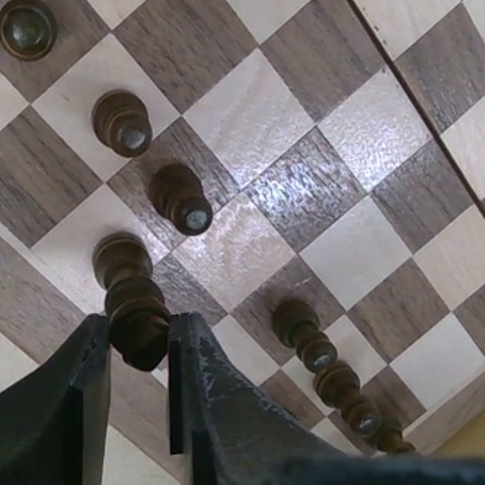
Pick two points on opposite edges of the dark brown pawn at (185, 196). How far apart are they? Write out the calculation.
Actual size ≈ 1.4 cm
Edge pixels: (165, 217), (200, 182)
Size in pixels = √((200 − 165)² + (217 − 182)²) = 49 px
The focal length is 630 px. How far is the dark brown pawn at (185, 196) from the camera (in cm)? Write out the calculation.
Depth = focal length × actual size / size in pixels = 630 × 1.4 / 49 = 18.0 cm
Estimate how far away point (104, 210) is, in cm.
18.6
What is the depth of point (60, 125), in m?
0.17
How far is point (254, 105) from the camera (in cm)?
18.5
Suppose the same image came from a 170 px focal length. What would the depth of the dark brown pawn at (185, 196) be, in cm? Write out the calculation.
Depth = focal length × actual size / size in pixels = 170 × 1.4 / 49 = 4.9 cm
